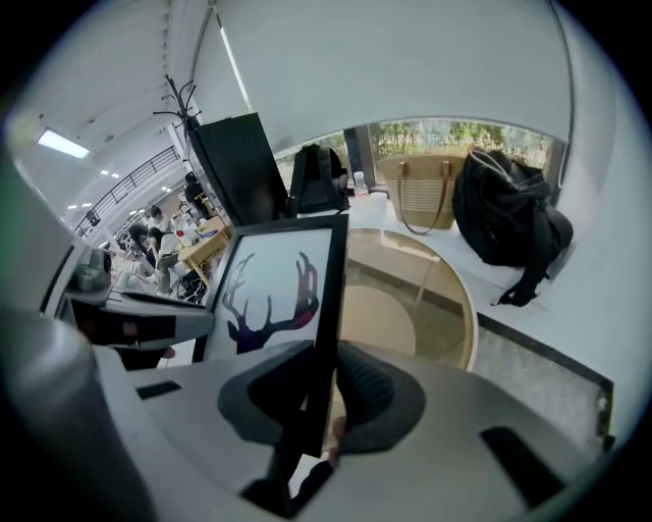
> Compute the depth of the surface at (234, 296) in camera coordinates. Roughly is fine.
Looks like 14cm.
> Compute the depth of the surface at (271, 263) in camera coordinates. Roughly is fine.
Looks like 14cm.
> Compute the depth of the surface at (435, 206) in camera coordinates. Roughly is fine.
Looks like 47cm.
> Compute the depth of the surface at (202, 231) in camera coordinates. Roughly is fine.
Looks like 121cm.
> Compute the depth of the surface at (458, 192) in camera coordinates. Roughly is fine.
Looks like 32cm.
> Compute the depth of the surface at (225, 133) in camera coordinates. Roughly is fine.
Looks like 55cm.
